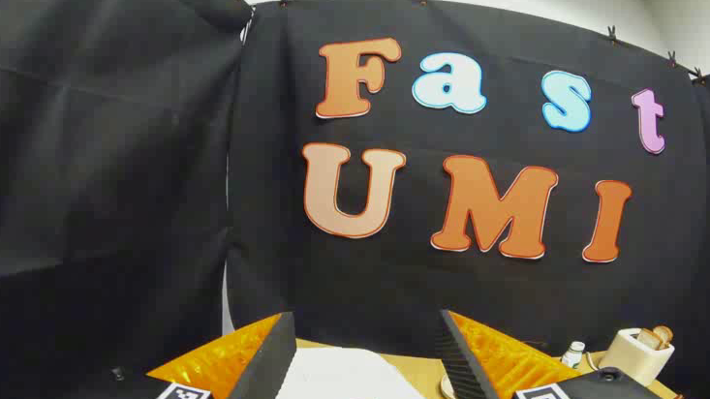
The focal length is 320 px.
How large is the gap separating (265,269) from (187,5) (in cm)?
104.4

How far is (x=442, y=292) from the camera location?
87.6cm

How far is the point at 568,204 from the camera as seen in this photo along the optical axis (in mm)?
793

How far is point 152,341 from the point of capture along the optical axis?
660 mm

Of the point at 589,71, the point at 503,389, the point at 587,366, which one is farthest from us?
the point at 589,71

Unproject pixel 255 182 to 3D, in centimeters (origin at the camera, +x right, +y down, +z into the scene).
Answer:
(-34.3, -6.4, 102.3)

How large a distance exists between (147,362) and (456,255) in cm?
99.4

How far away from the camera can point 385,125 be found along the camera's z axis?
91.8cm

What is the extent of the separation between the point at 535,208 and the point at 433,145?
38.0 centimetres

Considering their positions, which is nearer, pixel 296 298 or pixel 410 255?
pixel 410 255

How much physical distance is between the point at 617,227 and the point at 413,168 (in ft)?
2.440

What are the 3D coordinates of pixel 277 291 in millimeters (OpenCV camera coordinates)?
(-281, 379, 1048)

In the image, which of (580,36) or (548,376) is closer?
(548,376)

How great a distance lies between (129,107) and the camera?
22.77 inches

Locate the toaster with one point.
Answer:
[636,352]

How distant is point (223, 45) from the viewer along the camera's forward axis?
898 millimetres

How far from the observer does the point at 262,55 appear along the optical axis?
1.012 meters

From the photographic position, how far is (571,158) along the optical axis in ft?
2.597
